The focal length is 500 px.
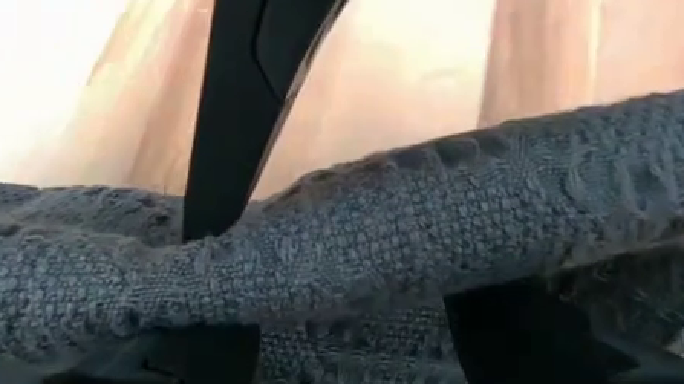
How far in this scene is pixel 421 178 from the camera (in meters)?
0.082

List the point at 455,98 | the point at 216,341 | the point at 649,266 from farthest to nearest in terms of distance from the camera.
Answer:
1. the point at 455,98
2. the point at 649,266
3. the point at 216,341

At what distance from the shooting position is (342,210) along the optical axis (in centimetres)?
8.2

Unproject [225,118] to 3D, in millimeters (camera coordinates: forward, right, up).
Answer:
(78, -19, 12)

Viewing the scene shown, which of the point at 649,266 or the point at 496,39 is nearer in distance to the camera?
the point at 649,266

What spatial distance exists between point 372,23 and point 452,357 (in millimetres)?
121

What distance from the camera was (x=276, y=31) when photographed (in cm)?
7.1

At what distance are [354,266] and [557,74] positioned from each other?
4.71 inches

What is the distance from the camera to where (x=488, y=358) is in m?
0.085

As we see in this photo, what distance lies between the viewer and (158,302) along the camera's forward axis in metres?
0.079

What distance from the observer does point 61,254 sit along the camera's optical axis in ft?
0.274

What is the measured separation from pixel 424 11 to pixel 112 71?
12.3cm

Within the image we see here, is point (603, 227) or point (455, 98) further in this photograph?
point (455, 98)

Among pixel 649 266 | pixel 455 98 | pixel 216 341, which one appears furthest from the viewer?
pixel 455 98

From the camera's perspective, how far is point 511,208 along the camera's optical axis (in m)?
0.079

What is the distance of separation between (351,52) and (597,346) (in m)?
0.136

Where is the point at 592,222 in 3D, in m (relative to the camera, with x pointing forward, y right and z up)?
(0.079, 0.039, -0.005)

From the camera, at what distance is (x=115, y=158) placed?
176 millimetres

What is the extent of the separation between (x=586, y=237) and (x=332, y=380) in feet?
0.221

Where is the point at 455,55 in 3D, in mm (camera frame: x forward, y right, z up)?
(172, 39, 47)

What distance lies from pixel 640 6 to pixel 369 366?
149 mm

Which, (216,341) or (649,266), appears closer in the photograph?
(216,341)

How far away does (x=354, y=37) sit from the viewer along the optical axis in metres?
0.182
